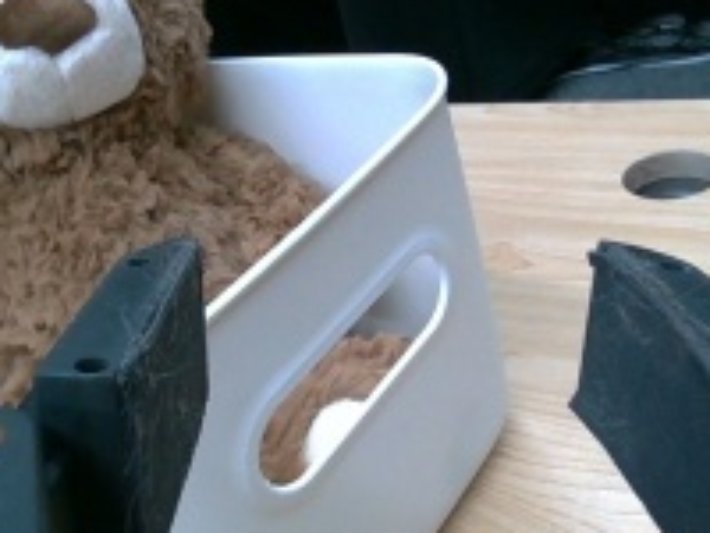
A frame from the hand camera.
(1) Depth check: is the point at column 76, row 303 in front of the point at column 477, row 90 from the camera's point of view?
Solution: Yes
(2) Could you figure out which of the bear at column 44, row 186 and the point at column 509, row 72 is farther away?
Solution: point at column 509, row 72
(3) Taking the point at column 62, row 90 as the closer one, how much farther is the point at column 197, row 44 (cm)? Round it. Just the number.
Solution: 5
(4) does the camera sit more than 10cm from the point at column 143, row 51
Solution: Yes
